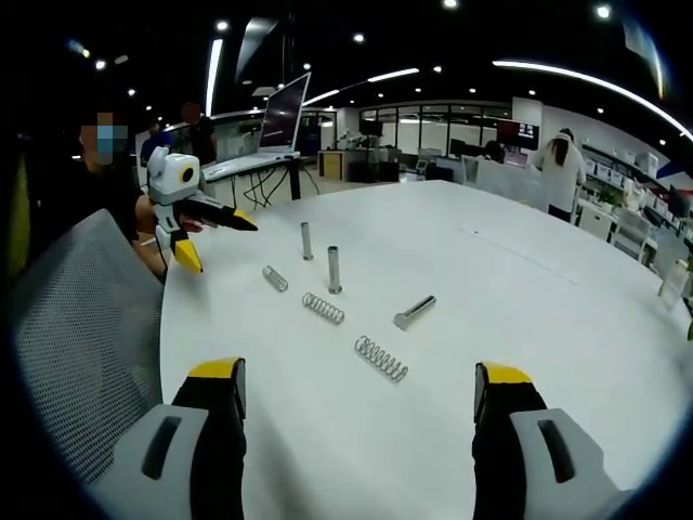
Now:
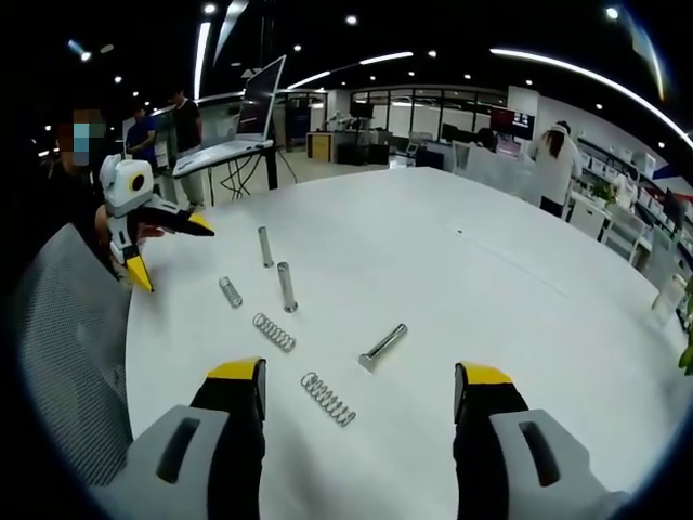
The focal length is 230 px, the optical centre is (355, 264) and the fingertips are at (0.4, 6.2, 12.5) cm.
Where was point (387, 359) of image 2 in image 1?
[418, 320]
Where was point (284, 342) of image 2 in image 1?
[334, 316]
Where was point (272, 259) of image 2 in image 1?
[311, 253]
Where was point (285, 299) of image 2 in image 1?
[332, 281]
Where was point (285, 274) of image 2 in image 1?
[334, 257]
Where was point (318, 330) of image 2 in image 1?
[363, 306]
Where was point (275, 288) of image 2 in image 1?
[319, 275]
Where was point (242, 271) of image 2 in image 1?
[283, 262]
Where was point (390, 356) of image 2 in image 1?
[421, 319]
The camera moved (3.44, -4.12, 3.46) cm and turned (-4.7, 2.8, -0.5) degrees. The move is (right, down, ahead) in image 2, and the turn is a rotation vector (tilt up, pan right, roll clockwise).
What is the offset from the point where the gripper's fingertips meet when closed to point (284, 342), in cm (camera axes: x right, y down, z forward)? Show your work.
In image 1: (334, 316)
Lens distortion: too large to triangulate
Depth by eye ≈ 20.2 cm
Right of the camera ≈ -6.8 cm
Down from the camera ≈ 7.4 cm
Offset = (right, down, depth) - fingertips = (-6.8, 7.4, 20.2) - (0.4, 6.2, 12.5) = (-7.2, 1.2, 7.7) cm
Between the fingers? no
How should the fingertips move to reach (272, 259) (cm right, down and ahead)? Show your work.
In image 1: (311, 253)
Lens distortion: too large to triangulate
Depth by eye ≈ 31.6 cm
Right of the camera ≈ -12.0 cm
Down from the camera ≈ -0.7 cm
Offset = (right, down, depth) - fingertips = (-12.0, -0.7, 31.6) - (0.4, 6.2, 12.5) = (-12.4, -6.9, 19.1) cm
Between the fingers? no
